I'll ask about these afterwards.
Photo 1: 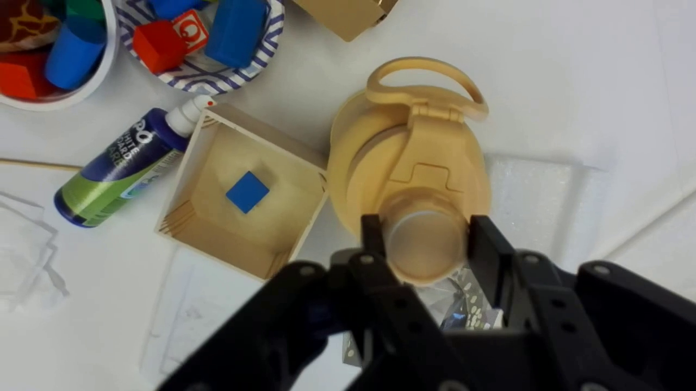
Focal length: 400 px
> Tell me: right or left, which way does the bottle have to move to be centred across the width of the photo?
right
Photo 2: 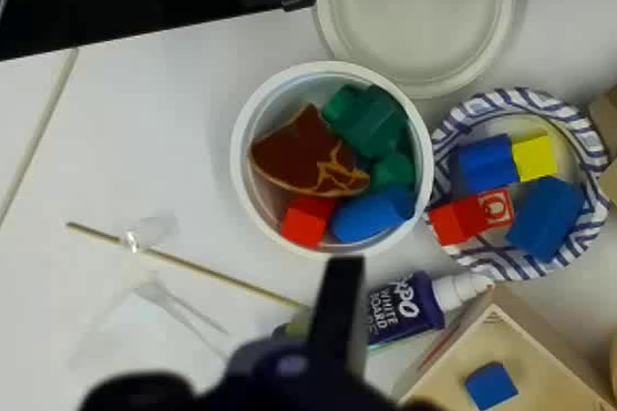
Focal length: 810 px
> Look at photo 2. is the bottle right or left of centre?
right
